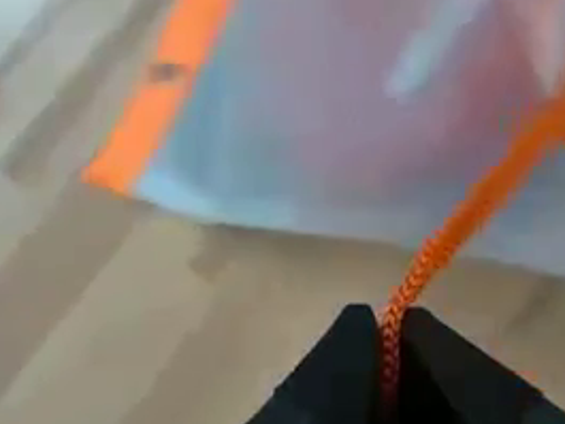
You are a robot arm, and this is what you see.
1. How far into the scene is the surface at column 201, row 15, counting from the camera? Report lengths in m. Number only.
0.300
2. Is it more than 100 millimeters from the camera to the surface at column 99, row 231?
Yes
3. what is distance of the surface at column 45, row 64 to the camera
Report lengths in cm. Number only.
33.2
